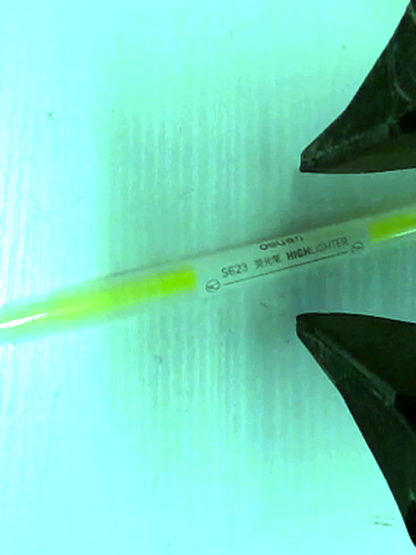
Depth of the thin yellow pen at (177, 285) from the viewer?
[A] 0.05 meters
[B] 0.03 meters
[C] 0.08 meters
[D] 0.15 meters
D
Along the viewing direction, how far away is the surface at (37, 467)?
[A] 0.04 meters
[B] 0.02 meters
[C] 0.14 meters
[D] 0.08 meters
C
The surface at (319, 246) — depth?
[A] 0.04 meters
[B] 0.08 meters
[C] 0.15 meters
C
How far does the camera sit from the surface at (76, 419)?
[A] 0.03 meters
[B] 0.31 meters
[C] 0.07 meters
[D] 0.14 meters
D
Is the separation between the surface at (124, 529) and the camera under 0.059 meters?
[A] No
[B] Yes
A
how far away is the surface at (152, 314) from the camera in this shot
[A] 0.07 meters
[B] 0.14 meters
B
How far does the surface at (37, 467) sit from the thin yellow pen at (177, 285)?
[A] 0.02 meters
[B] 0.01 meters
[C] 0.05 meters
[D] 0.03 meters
C
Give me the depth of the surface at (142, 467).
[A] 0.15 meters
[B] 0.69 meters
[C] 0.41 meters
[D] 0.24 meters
A
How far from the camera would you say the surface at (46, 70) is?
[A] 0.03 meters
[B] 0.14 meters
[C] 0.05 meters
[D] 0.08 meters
B
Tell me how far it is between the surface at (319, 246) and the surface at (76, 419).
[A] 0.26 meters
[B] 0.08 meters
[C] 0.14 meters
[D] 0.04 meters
B
